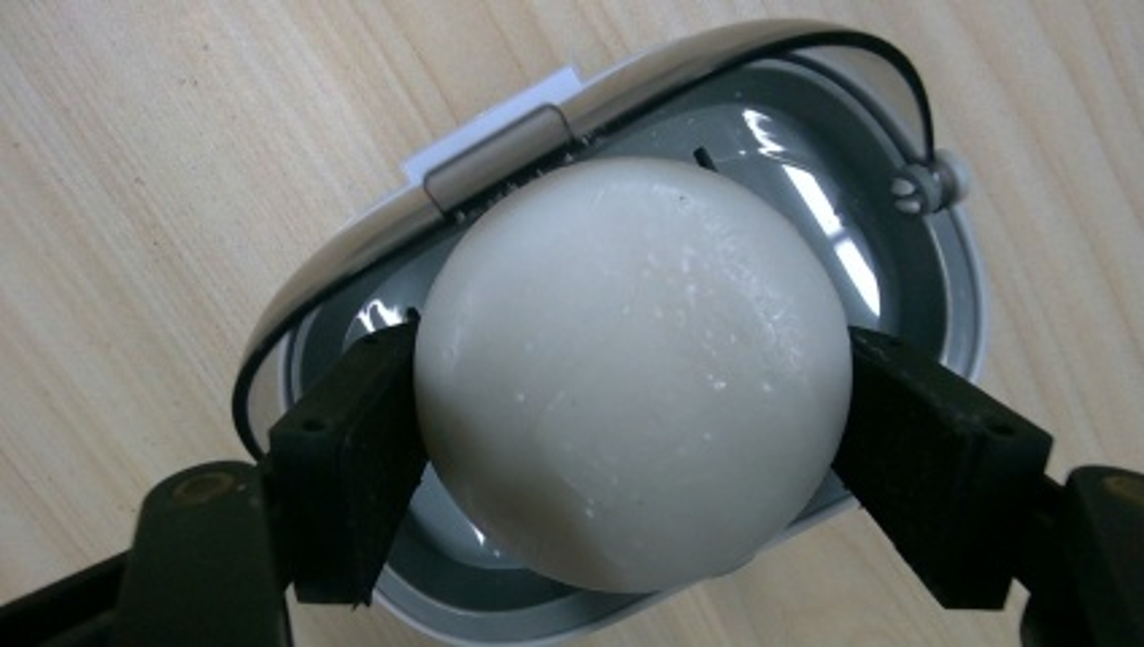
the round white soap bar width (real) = 56 millimetres
